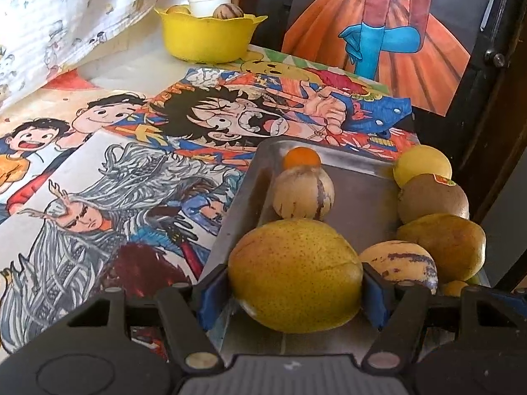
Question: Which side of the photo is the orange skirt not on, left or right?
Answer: left

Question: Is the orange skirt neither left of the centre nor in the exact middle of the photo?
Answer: yes

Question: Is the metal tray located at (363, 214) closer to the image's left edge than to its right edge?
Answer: no

